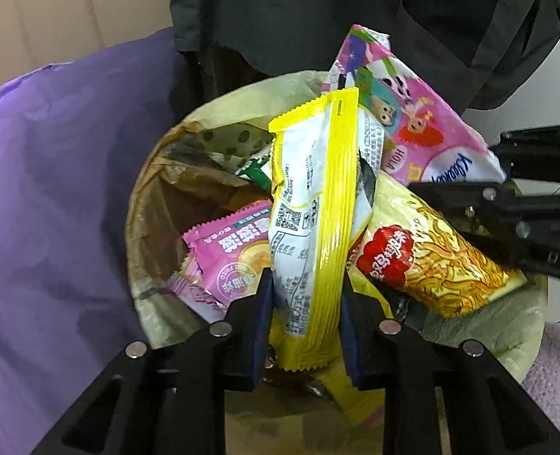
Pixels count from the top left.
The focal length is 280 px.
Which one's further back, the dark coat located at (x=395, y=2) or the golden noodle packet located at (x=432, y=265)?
the dark coat

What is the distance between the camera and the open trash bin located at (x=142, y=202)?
0.118 meters

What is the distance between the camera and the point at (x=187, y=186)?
0.139 meters

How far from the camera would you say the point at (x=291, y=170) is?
0.120 meters

